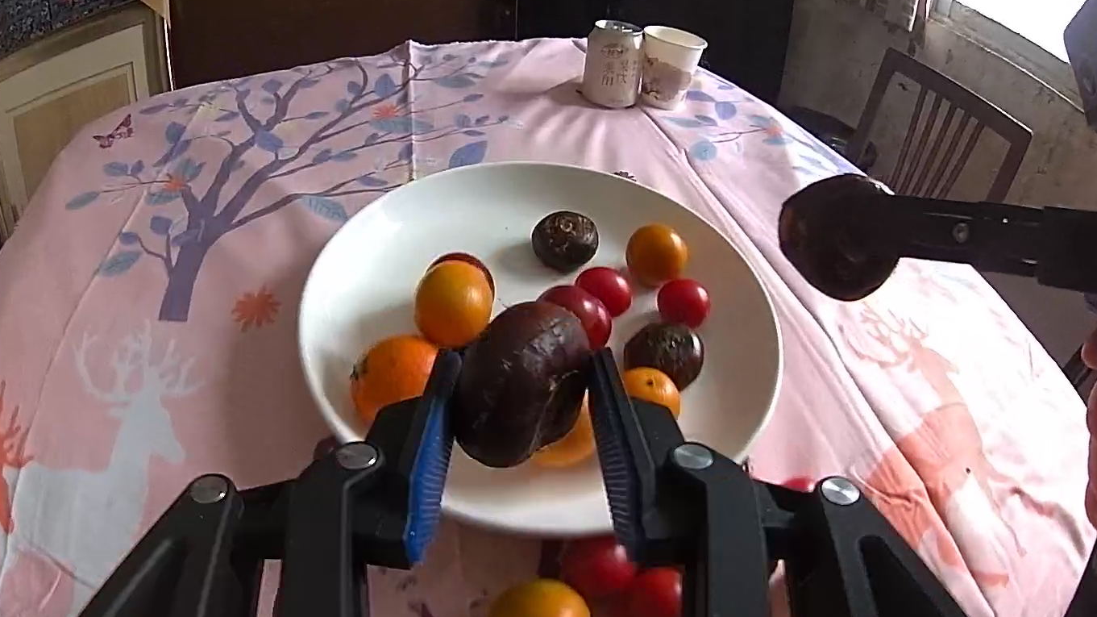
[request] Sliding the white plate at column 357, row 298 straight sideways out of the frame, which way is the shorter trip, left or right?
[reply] Left
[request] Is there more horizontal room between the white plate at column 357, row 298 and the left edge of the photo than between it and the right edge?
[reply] No
